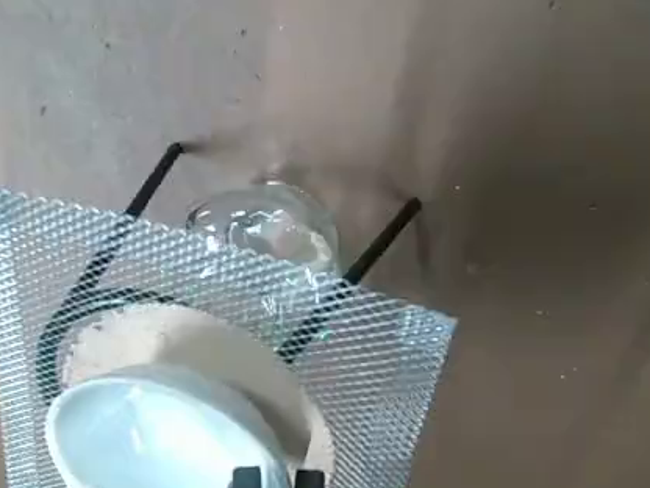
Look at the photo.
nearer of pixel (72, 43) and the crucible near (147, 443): the crucible near (147, 443)
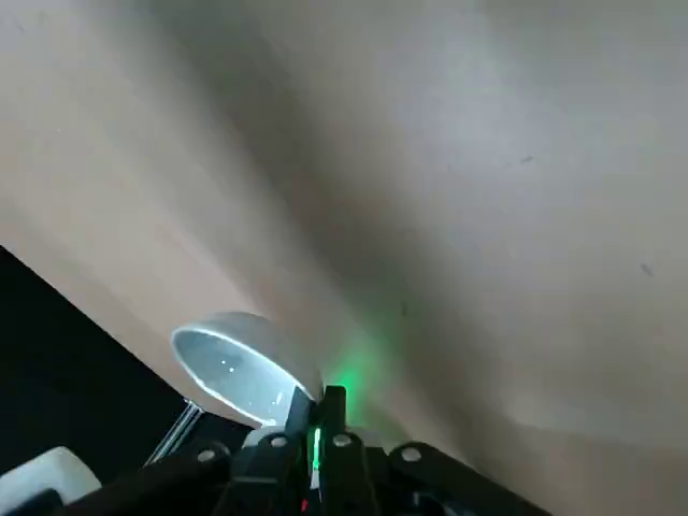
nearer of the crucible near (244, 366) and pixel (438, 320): the crucible near (244, 366)
